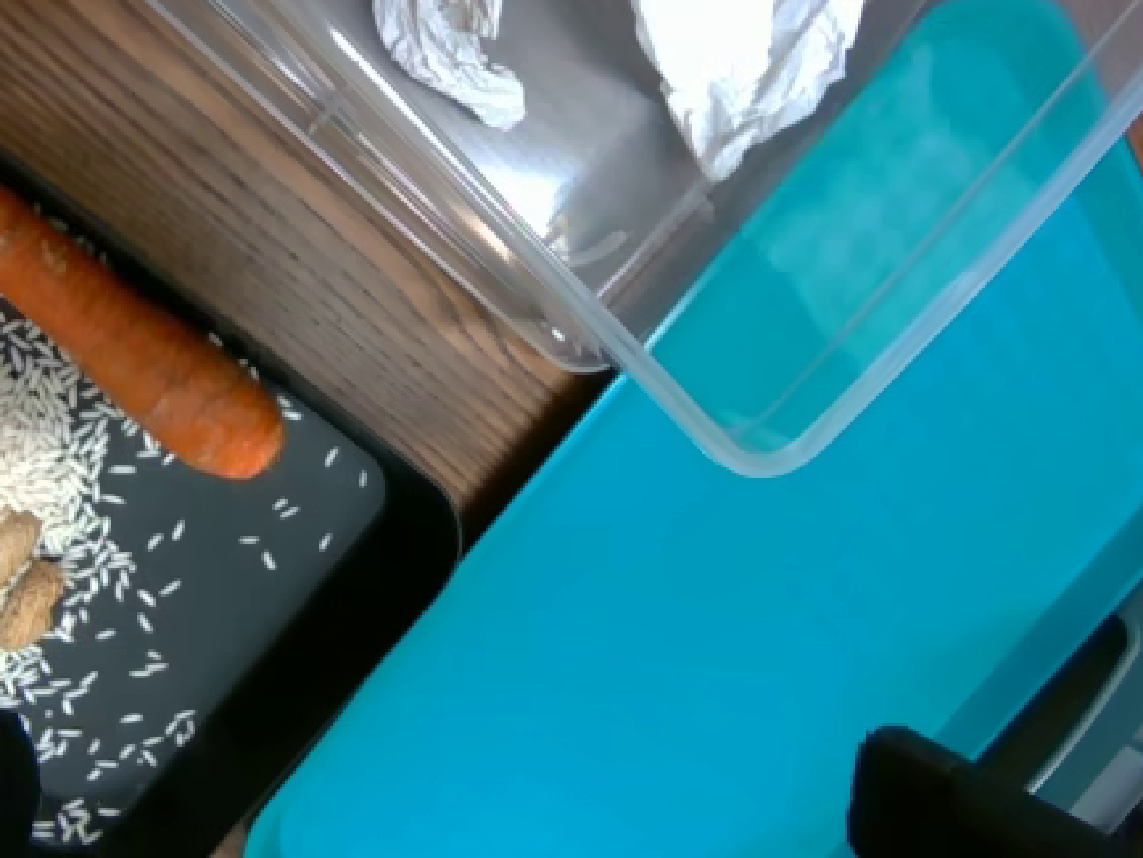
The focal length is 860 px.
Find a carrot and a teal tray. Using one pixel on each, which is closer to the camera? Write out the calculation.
Carrot: pixel (146, 357), depth ≈ 21.1 cm
Teal tray: pixel (582, 764), depth ≈ 34.2 cm
Depths: 21.1 < 34.2
Closer to the camera: carrot
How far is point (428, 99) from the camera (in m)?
0.230
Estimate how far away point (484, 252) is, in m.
0.252
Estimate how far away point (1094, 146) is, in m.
0.186
